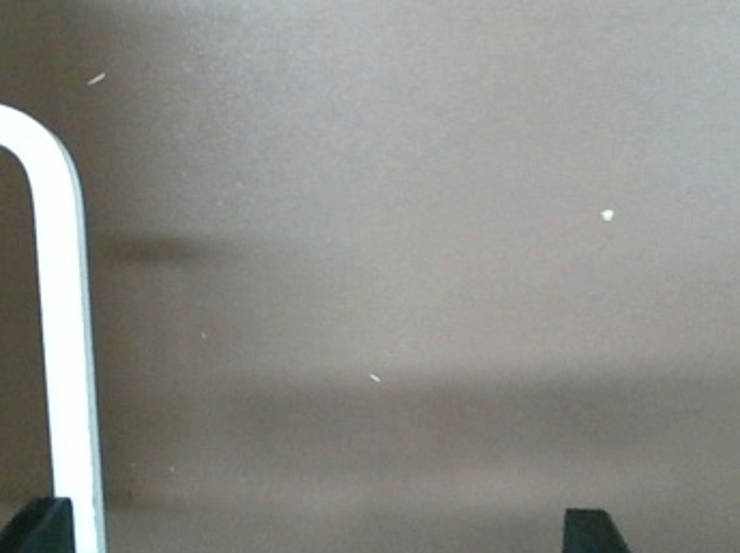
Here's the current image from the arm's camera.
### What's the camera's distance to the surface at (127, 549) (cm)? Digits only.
30.2

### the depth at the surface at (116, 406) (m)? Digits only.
0.296

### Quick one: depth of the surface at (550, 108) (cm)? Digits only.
29.9

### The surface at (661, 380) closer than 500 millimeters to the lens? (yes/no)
yes

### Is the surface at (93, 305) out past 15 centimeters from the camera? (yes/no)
yes

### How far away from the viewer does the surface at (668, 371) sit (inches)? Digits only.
12.3

